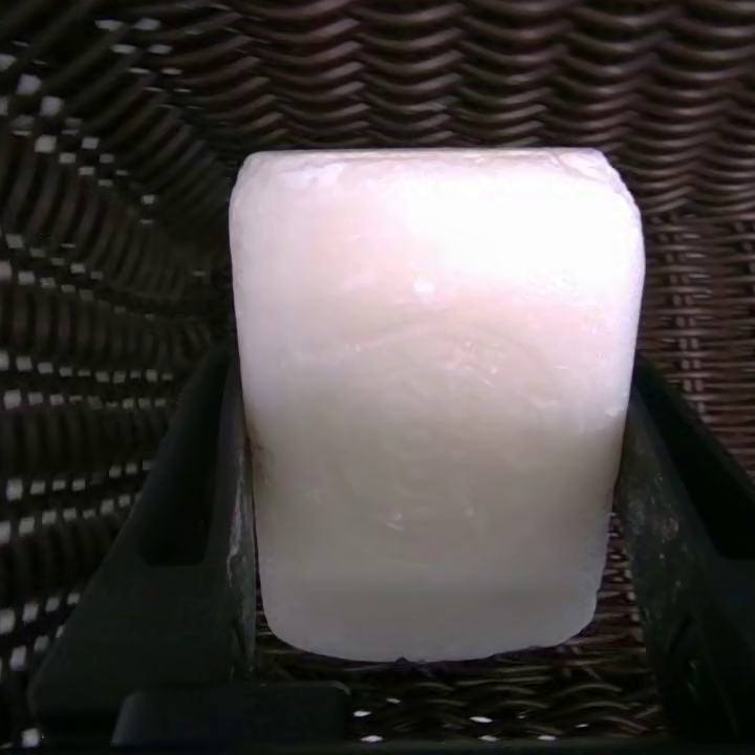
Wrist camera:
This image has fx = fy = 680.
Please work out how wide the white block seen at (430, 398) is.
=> approx. 6.1cm
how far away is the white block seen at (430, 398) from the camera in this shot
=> approx. 10.4cm
